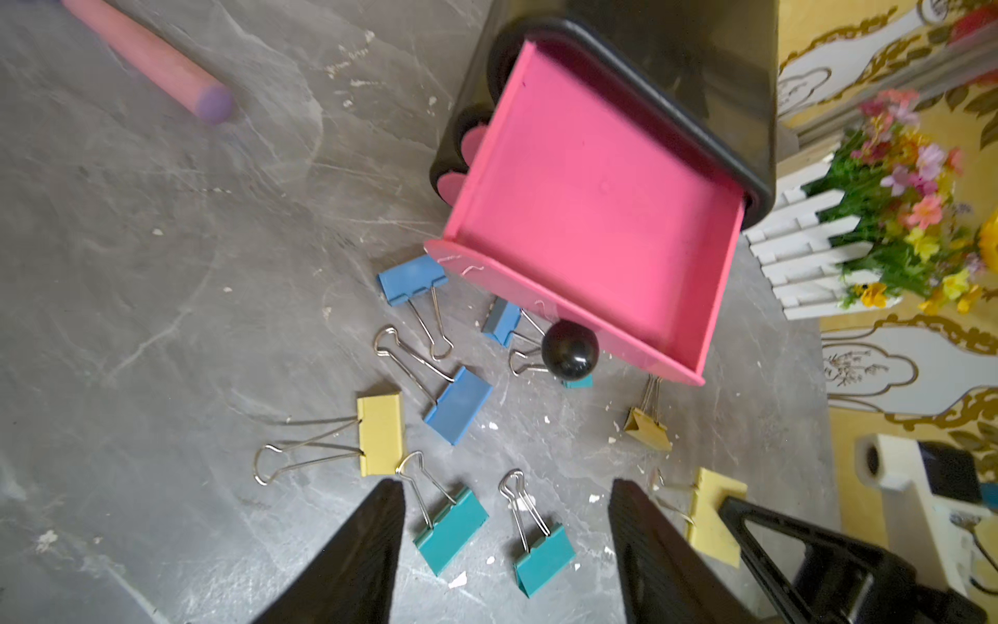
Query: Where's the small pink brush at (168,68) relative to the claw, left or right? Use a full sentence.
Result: To bring the tool in line with the small pink brush at (168,68), nudge it left.
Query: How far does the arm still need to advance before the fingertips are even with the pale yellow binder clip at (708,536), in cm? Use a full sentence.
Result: The approach depth from the fingertips to the pale yellow binder clip at (708,536) is about 8.5 cm.
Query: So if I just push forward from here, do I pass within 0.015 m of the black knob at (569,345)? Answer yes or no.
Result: no
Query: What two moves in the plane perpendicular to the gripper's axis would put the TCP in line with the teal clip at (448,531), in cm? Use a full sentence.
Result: The in-plane displacement from the gripper axis to the teal clip at (448,531) amounts to 3.8 cm left and 16.5 cm down.
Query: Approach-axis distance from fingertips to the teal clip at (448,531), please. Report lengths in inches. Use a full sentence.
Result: Projected onto the approach axis, the distance from the fingertips to the teal clip at (448,531) comes to 3.7 in.
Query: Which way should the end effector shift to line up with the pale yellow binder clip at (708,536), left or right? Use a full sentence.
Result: The side of the gripper that the pale yellow binder clip at (708,536) is on is the right.
